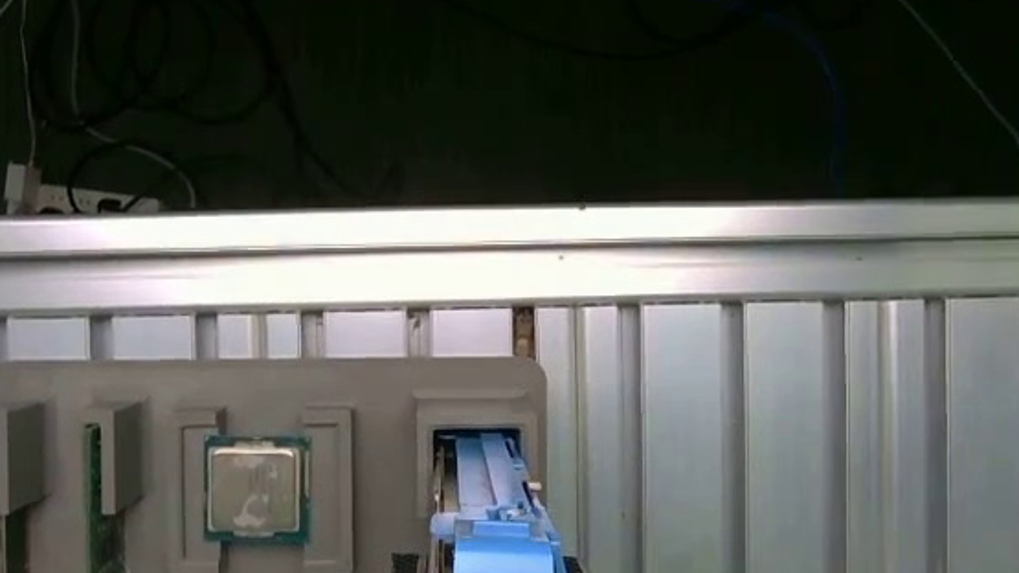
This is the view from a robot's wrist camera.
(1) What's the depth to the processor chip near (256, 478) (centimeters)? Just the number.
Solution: 25.4
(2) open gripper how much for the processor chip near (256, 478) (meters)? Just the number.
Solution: 0.035
